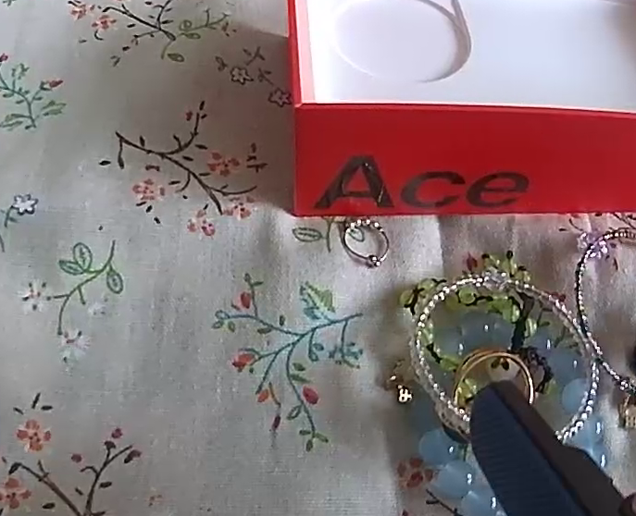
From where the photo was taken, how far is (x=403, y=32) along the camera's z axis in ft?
0.629

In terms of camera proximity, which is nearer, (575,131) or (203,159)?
(575,131)

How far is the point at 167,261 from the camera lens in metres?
0.178

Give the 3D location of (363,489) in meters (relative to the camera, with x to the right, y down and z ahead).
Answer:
(0.015, 0.066, 0.153)

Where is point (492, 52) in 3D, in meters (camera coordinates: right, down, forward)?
(0.065, -0.072, 0.188)

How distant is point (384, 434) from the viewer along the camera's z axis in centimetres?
16.2

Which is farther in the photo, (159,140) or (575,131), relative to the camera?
(159,140)

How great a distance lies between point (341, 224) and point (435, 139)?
1.95 inches

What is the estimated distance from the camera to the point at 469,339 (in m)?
0.177

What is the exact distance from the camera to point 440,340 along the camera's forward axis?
0.176 meters

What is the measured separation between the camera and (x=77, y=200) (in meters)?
0.178

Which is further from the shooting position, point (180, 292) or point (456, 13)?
point (456, 13)

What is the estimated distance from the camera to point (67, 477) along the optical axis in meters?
0.144

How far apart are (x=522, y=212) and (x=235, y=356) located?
0.113 meters

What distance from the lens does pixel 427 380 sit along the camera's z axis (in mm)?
155

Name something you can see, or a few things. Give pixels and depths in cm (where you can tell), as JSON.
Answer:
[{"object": "pale blue bead bracelet", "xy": [446, 468]}, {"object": "green bead bracelet", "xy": [473, 298]}, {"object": "open red box", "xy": [518, 178], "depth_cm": 17.7}, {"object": "small silver ring", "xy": [363, 242]}]

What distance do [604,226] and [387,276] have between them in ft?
0.291

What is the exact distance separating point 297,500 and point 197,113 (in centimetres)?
13.9
